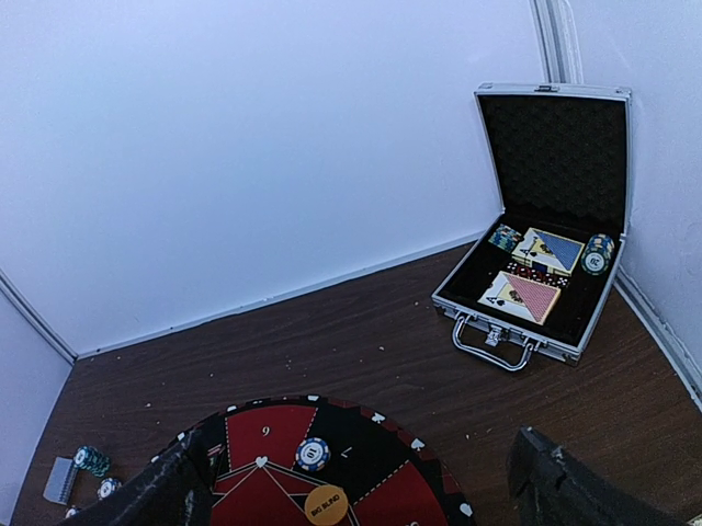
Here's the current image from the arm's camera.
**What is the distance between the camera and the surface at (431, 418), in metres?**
0.380

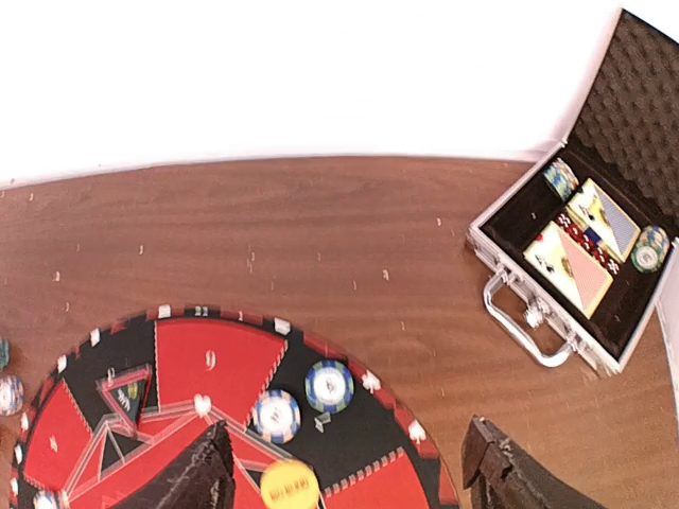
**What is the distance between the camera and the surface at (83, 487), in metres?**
0.239

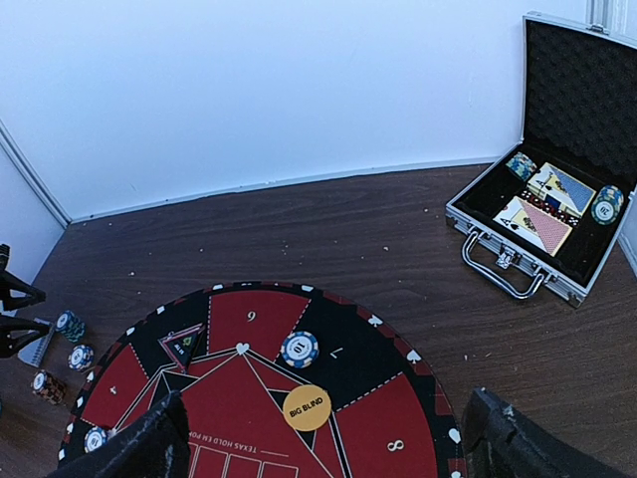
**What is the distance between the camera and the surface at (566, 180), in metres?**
0.389

